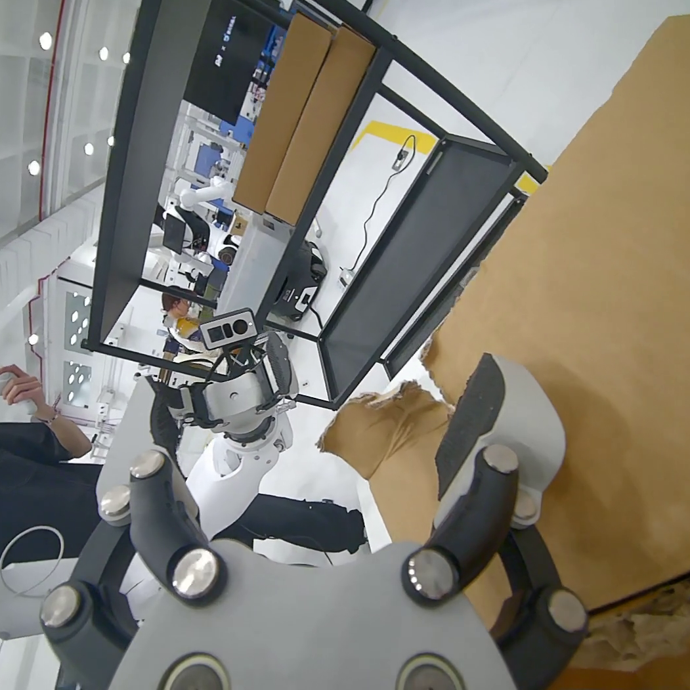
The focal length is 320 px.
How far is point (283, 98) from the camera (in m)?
0.53
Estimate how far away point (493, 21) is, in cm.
136.3
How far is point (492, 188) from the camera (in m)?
0.65
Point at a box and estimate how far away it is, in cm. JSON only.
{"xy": [307, 41], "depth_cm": 47.9}
